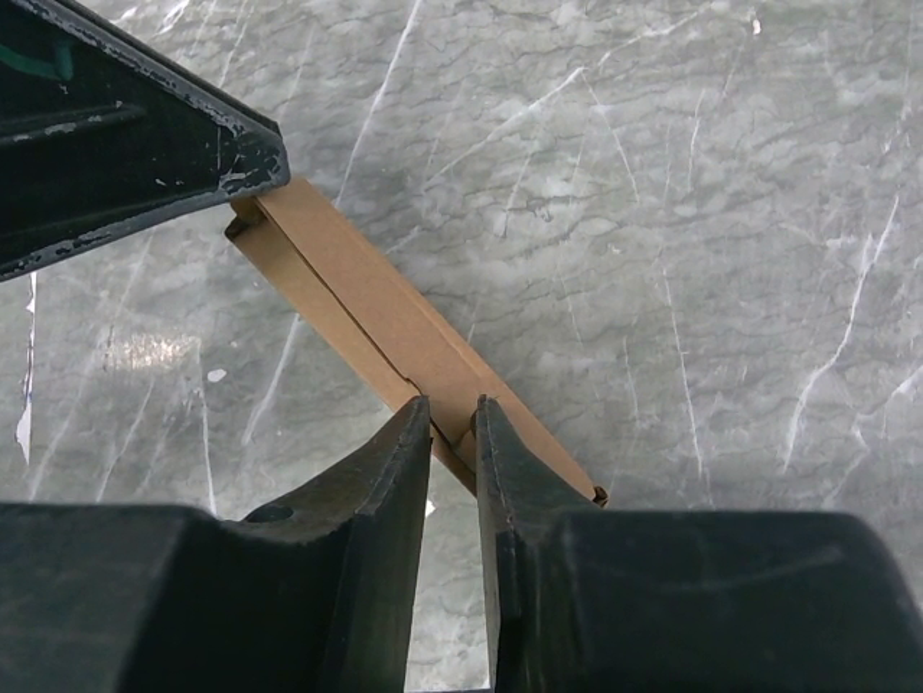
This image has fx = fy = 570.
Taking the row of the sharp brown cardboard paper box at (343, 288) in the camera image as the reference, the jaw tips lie below it.
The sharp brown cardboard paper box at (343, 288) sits 5cm from the gripper's fingertips.
